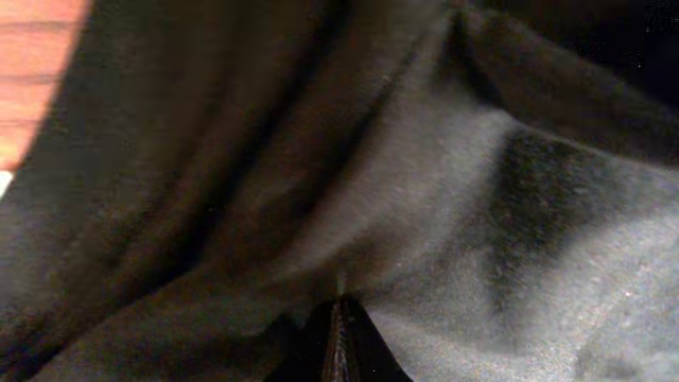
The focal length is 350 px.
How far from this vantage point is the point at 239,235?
8.7 centimetres

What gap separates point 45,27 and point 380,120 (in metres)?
0.07

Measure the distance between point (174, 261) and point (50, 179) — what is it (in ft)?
0.11

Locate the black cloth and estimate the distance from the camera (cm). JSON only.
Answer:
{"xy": [350, 159], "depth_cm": 8.0}

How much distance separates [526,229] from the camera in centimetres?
9.4

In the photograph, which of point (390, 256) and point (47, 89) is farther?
point (390, 256)

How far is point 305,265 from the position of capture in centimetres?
8.9

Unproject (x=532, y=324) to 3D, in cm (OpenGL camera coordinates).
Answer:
(5.7, -3.9, -10.1)

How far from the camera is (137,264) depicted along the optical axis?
0.287ft

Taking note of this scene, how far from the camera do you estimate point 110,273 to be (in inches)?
3.48

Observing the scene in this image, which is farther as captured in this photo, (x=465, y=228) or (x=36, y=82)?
(x=465, y=228)

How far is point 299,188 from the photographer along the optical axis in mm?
83

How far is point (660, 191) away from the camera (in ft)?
0.29

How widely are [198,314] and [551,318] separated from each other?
0.332 feet

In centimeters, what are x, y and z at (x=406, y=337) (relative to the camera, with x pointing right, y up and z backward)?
(2.0, -4.4, -10.4)

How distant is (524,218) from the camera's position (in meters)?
0.09

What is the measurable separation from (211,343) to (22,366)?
5.2 cm
